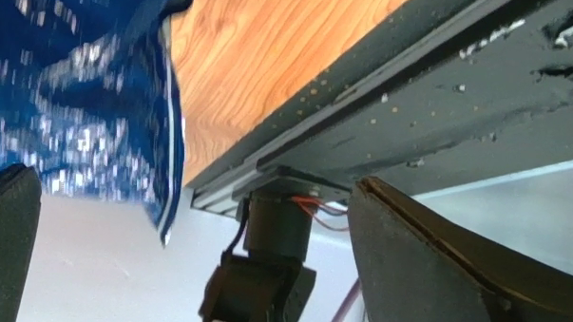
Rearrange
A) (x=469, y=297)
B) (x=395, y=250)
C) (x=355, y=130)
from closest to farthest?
(x=469, y=297) < (x=395, y=250) < (x=355, y=130)

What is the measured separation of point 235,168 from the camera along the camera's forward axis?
611 millimetres

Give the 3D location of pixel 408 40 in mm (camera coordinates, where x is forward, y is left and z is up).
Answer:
(271, -51, 52)

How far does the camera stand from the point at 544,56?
0.259m

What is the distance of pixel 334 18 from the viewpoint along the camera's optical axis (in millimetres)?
257

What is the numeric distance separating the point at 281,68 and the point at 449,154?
13.5 cm

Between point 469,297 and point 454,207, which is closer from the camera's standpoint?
point 469,297

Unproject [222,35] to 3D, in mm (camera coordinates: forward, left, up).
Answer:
(289, 31, 60)

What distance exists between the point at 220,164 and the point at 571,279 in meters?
0.528

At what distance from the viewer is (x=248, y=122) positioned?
1.400 feet

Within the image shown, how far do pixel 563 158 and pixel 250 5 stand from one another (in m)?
0.211

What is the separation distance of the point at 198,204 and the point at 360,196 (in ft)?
2.470

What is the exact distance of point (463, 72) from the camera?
286 mm

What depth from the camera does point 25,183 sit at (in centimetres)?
13.3

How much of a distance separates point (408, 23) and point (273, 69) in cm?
8.9

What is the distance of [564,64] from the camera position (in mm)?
262

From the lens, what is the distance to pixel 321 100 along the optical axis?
14.48 inches

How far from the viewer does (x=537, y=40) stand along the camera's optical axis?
24.6 centimetres

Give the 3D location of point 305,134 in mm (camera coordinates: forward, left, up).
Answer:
(439, -12, 19)

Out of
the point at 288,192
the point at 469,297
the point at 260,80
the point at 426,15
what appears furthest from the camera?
the point at 288,192

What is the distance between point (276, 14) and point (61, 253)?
0.683 m

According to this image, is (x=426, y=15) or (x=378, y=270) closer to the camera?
(x=378, y=270)

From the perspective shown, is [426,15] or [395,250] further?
[426,15]
